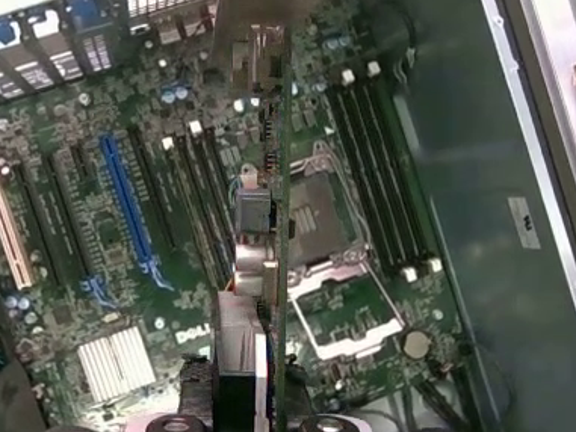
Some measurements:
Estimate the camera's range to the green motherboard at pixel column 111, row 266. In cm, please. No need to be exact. 40cm
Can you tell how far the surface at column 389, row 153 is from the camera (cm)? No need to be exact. 45cm
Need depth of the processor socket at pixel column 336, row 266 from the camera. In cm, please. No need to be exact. 43cm
